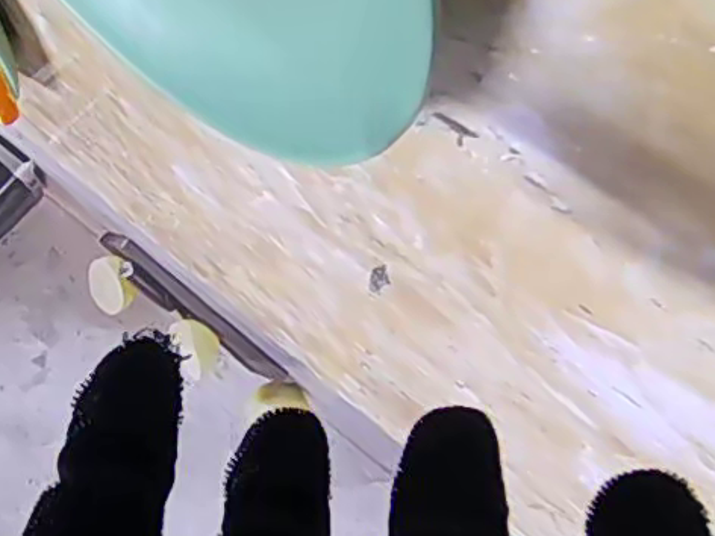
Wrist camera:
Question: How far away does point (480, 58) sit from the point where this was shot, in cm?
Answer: 17.7 cm from the camera.

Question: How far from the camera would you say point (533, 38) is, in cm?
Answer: Approximately 16.4 cm.

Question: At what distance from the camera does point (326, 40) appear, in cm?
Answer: The camera is 18.0 cm from point (326, 40).

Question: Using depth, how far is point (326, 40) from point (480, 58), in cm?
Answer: That's roughly 3.1 cm.

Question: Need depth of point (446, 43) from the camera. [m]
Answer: 0.181 m or so.

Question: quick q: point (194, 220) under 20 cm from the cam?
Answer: No

